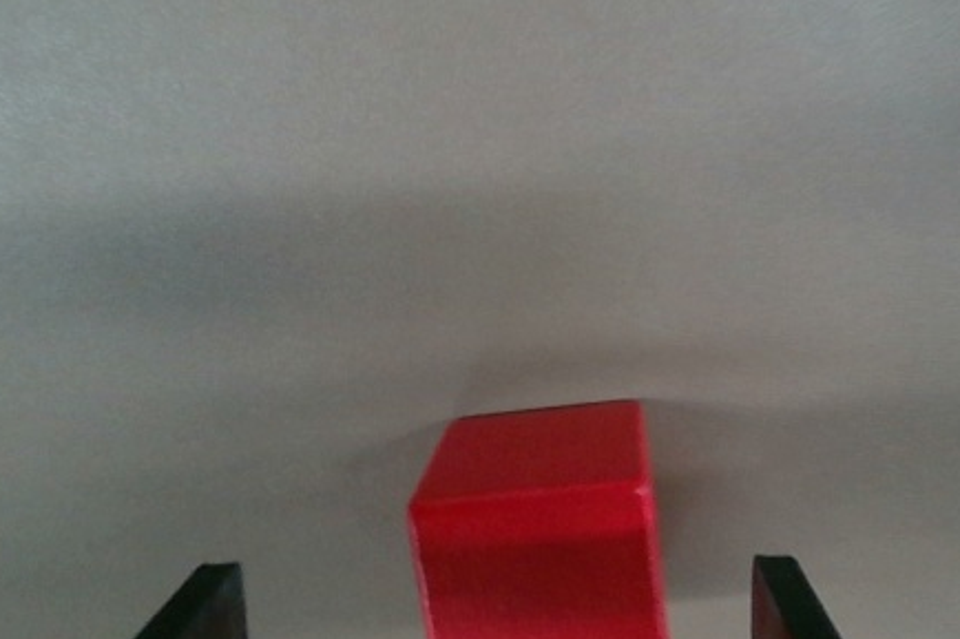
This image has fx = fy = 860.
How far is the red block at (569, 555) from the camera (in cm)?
17.0
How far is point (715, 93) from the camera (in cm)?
19.7
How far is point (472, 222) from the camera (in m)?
0.20
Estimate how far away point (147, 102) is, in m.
0.20
